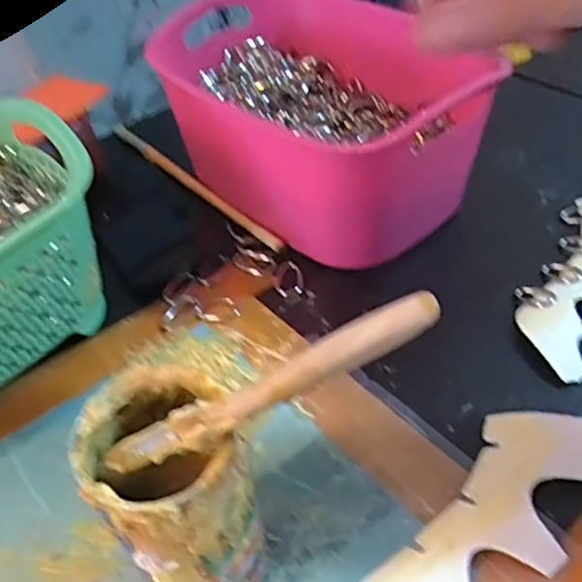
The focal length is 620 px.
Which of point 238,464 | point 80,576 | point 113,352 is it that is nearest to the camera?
point 238,464

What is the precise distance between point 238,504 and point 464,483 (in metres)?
0.152

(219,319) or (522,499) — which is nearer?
(522,499)

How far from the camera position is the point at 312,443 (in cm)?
37.3

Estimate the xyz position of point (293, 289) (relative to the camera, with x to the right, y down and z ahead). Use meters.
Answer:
(0.002, -0.001, 0.469)

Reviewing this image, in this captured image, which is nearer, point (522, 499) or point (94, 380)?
point (522, 499)

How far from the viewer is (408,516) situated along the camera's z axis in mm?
335

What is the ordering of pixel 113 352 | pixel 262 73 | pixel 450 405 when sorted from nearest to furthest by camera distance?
pixel 450 405, pixel 113 352, pixel 262 73

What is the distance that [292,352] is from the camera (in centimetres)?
42.9

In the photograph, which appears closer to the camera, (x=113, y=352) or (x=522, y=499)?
(x=522, y=499)

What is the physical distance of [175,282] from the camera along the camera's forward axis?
470 millimetres

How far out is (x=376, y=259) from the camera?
0.471m

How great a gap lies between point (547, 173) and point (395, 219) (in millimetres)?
201

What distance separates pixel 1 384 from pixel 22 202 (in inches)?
5.30

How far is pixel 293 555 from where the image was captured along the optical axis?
0.326 metres

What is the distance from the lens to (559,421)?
363 mm

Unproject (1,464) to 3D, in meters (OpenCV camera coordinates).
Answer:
(-0.175, 0.105, 0.373)

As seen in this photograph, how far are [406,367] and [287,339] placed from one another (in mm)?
83

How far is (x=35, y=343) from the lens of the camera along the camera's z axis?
0.408 m

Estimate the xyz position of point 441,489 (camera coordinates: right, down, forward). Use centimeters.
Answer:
(8.4, 11.0, 34.6)

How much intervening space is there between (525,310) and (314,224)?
0.160 metres

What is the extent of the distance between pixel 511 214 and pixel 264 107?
0.770 ft

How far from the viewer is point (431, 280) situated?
1.563 ft
